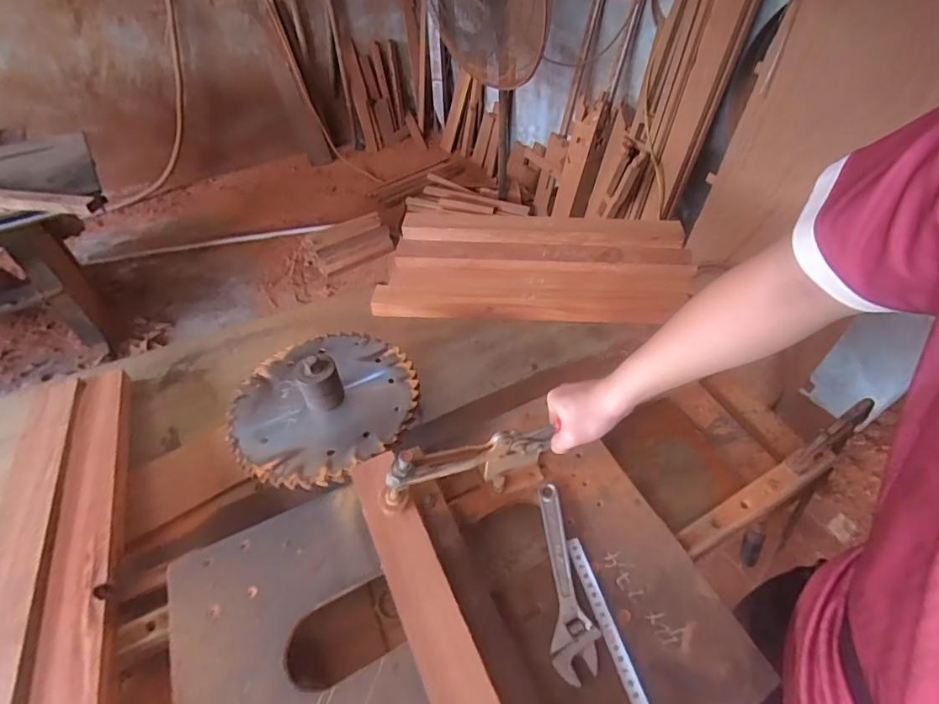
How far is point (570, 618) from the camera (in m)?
0.531
